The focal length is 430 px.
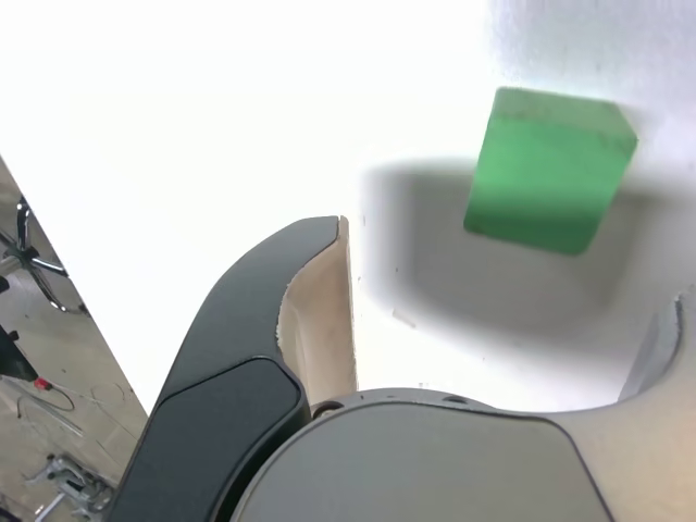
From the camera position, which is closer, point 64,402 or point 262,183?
point 262,183

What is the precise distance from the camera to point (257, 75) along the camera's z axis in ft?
0.59

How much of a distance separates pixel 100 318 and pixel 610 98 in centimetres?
35.9

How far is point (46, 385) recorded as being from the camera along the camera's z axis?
7.824 feet

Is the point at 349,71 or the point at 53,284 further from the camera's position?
the point at 53,284

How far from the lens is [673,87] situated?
13.3 centimetres

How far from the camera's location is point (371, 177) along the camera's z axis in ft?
0.62

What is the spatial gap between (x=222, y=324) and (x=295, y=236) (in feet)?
0.10

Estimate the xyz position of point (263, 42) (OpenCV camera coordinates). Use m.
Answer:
(-0.033, -0.089, 0.171)

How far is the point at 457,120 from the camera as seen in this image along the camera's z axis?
0.530 ft

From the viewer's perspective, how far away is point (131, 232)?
0.26 meters

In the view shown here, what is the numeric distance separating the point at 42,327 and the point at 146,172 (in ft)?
7.47

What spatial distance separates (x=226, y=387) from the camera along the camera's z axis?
0.228ft

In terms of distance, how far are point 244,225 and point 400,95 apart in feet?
0.36

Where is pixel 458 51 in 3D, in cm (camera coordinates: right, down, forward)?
(4.0, -7.4, 14.8)

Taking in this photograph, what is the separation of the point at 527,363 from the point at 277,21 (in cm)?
19.5

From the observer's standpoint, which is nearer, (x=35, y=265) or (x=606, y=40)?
(x=606, y=40)

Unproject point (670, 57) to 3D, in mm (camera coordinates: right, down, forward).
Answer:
(100, -63, 130)

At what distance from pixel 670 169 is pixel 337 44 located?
0.419 ft

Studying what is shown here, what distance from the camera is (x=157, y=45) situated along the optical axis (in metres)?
0.19

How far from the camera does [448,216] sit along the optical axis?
0.18 m

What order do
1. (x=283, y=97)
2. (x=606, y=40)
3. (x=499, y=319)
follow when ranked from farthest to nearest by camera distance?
1. (x=499, y=319)
2. (x=283, y=97)
3. (x=606, y=40)

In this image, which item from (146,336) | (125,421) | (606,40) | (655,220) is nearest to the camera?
(606,40)
